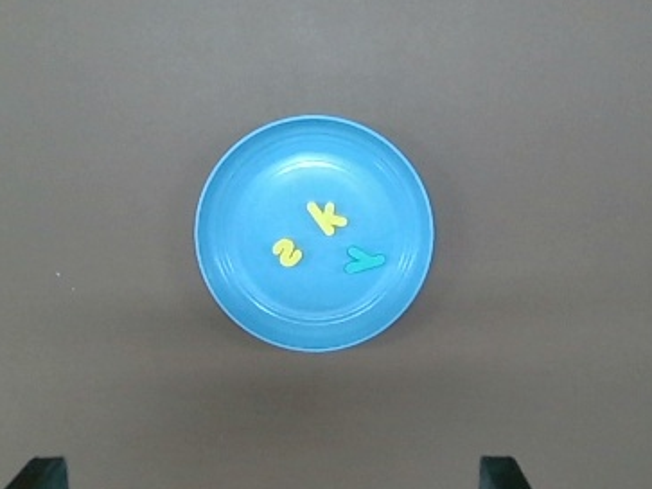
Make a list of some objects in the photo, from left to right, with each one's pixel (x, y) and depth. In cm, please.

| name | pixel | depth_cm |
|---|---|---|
| yellow letter | [288, 254] | 59.3 |
| blue plate | [315, 232] | 59.4 |
| yellow letter | [326, 218] | 59.2 |

